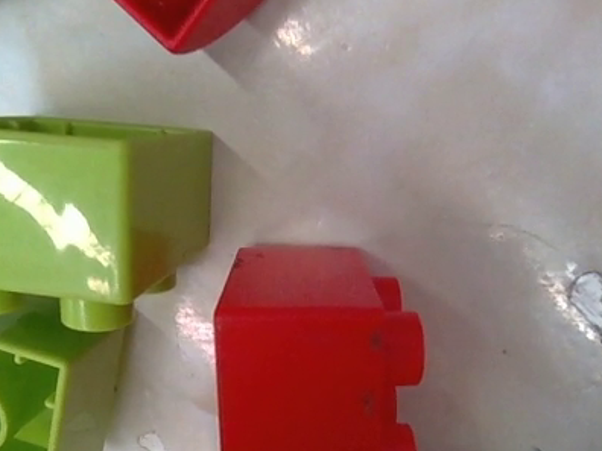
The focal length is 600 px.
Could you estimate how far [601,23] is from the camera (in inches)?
3.36

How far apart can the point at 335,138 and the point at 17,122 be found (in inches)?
1.91

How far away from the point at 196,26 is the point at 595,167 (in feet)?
0.197

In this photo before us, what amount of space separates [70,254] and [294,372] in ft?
0.097

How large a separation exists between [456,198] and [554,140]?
0.053 ft

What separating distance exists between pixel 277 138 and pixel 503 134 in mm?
34

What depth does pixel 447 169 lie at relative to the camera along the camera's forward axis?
0.303ft

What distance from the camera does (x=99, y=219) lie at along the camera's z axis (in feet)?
0.225

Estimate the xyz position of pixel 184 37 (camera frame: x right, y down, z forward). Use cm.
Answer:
(-1.4, -2.3, 7.7)

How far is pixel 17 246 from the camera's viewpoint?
7.1 cm

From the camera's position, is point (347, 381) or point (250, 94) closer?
point (347, 381)

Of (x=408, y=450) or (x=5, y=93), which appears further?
(x=5, y=93)

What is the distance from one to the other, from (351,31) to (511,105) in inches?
1.02

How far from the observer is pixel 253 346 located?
0.066 meters

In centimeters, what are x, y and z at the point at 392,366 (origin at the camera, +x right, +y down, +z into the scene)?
(1.1, 1.7, 7.0)

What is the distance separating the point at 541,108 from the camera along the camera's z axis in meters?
0.089

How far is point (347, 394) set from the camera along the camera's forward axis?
0.220 feet

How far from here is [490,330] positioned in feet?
0.315

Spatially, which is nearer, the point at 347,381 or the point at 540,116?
the point at 347,381

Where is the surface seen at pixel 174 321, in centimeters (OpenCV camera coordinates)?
(-2.2, 1.7, 10.4)

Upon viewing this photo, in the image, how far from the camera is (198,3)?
0.264 feet
